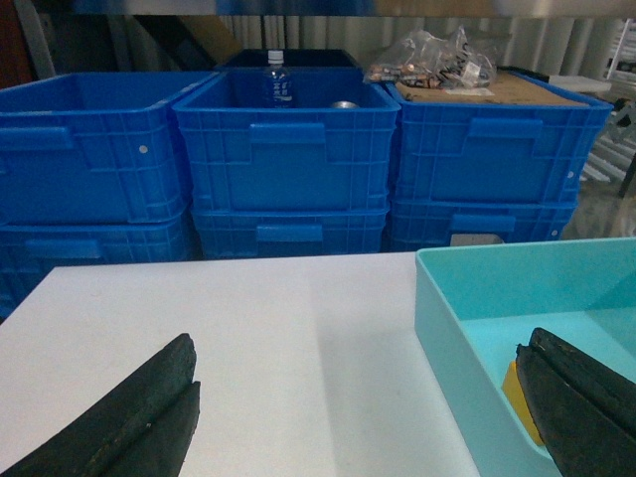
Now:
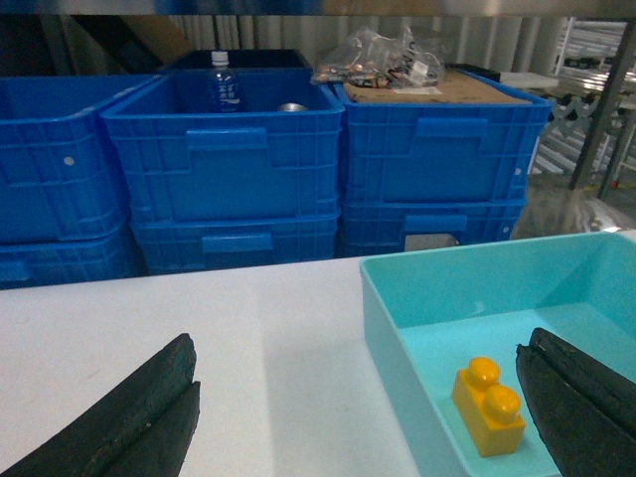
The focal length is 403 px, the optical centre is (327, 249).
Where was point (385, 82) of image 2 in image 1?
[436, 83]
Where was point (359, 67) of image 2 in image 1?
[411, 67]
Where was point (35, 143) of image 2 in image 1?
[115, 132]
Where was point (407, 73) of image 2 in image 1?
[459, 73]
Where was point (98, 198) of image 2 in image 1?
[166, 184]
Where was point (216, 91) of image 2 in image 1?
[270, 89]
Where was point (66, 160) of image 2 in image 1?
[140, 148]
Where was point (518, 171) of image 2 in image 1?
[570, 174]
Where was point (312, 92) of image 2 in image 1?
[363, 91]
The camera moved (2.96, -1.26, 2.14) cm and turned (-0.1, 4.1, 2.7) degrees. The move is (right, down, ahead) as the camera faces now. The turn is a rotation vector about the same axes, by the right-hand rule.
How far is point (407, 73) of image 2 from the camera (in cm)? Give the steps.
Same point in image 1: (459, 73)
Lens distortion: small
Corrected for the turn = (459, 73) rotated by (0.1, -4.1, -2.7) degrees = (420, 70)
Disparity in x = 420 − 407 = 13 px
Pixels from centre = 420 − 327 = 93 px
Depth = (focal length × move right − pixels from centre × move ahead) ÷ disparity = (403 × 2.96 − 93 × 2.14) ÷ 13 = (1192.88 − 199.02) ÷ 13 = 993.86 ÷ 13 = 76.5 cm
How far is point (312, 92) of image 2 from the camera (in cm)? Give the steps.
Same point in image 1: (363, 91)
Lens distortion: small
Corrected for the turn = (363, 91) rotated by (0.1, -4.1, -2.7) degrees = (327, 90)
Disparity in x = 327 − 312 = 15 px
Pixels from centre = 327 − 327 = 0 px
Depth = (focal length × move right − pixels from centre × move ahead) ÷ disparity = (403 × 2.96 − 0 × 2.14) ÷ 15 = (1192.88 − 0) ÷ 15 = 1192.88 ÷ 15 = 79.5 cm
